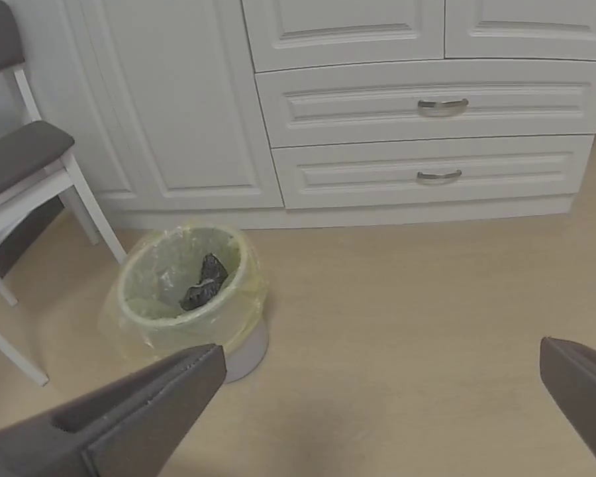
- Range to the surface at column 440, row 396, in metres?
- 0.557 m
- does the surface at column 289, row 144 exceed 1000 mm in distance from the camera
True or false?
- false
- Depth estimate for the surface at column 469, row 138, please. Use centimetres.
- 67.8 cm
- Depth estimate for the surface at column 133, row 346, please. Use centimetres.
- 53.2 cm
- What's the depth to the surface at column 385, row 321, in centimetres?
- 69.9 cm
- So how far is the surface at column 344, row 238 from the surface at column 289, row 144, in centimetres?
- 29.3 cm
